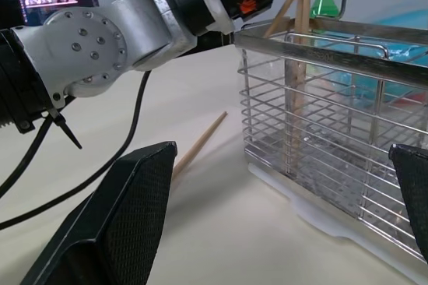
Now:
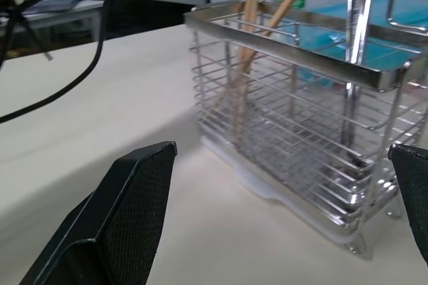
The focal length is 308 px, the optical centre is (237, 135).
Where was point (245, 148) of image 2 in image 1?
[303, 177]
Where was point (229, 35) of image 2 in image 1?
[291, 51]
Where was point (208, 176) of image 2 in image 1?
[261, 209]
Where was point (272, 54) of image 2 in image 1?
[351, 69]
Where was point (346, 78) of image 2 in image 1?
out of view
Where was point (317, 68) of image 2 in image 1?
[415, 82]
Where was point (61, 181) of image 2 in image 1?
hidden
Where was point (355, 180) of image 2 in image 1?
out of view
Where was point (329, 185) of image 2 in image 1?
hidden
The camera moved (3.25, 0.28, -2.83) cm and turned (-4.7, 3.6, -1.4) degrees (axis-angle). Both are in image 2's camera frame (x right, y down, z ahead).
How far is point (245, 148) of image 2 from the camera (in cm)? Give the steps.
Match in image 1: (303, 177)
Lens distortion: small
Without the rotation = (303, 177) rotated by (4.7, -3.6, 1.4) degrees = (282, 152)
Disparity in x = 282 - 245 = 37 px
Pixels from centre = 282 - 237 = 45 px
Depth = (focal length * move right - pixels from centre * move ahead) / disparity = (308 * 3.25 - 45 * (-2.83)) / 37 = (1001 - (-127.35)) / 37 = 1128.35 / 37 = 30.5 cm
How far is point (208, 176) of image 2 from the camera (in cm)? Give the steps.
Match in image 1: (261, 209)
Lens distortion: small
Without the rotation = (261, 209) rotated by (4.7, -3.6, 1.4) degrees = (240, 183)
Disparity in x = 240 - 208 = 32 px
Pixels from centre = 240 - 237 = 3 px
Depth = (focal length * move right - pixels from centre * move ahead) / disparity = (308 * 3.25 - 3 * (-2.83)) / 32 = (1001 - (-8.49)) / 32 = 1009.49 / 32 = 31.5 cm
